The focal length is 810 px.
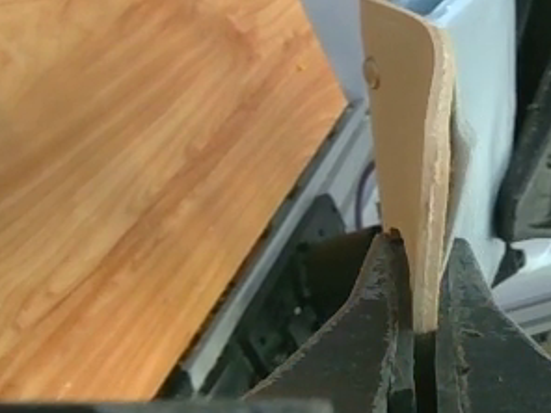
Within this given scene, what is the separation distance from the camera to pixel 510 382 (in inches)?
3.18

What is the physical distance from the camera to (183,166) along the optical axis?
499mm

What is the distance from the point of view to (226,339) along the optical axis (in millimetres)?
484

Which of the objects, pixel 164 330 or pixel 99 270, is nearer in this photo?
pixel 99 270

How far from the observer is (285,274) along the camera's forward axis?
0.548 m

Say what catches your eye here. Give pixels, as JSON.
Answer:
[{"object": "tan cover", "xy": [429, 140]}]

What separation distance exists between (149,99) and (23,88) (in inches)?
3.87

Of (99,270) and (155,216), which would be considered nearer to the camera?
(99,270)

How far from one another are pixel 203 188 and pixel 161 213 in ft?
0.169

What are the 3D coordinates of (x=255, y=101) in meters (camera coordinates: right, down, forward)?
(-0.012, -0.079, 0.610)

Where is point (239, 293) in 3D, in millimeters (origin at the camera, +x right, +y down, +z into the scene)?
(-20, 53, 512)

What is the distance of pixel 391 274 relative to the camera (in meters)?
0.118

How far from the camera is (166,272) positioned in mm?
454

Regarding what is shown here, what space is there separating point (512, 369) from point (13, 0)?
376mm

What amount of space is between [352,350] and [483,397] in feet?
0.062

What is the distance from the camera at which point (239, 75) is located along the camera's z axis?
1.962 ft

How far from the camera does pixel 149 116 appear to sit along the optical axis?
48.3 centimetres
